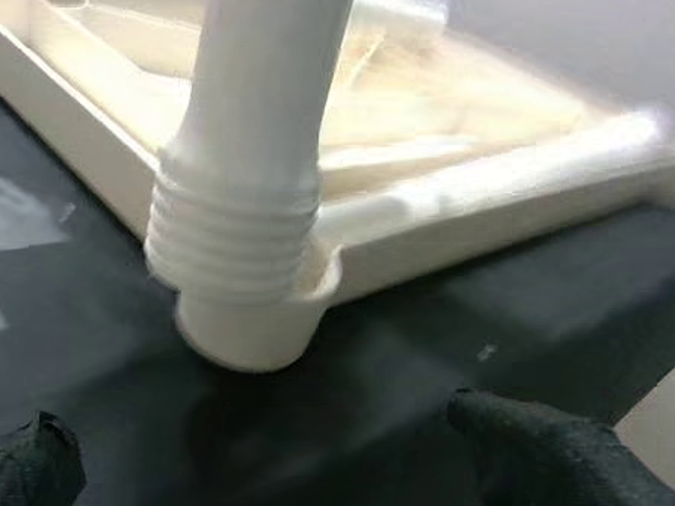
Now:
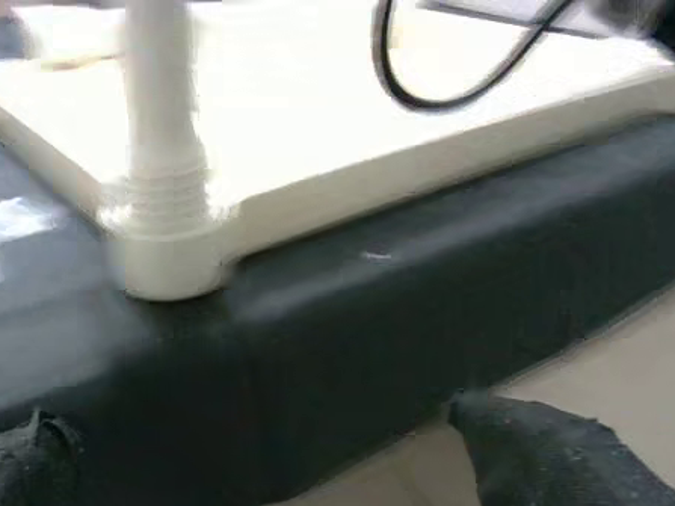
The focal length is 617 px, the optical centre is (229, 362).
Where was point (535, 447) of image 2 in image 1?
on the gripper
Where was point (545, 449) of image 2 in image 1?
on the gripper
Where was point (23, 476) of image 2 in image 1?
on the gripper
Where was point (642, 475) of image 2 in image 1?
on the gripper
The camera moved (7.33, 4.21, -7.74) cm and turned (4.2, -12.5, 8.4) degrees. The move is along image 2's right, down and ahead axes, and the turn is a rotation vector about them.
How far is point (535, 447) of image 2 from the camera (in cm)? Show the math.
Same point in image 1: it moves with the camera, so can't triangulate
Depth ≈ 8.2 cm
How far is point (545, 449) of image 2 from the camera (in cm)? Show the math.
Same point in image 1: it moves with the camera, so can't triangulate
Depth ≈ 8.0 cm
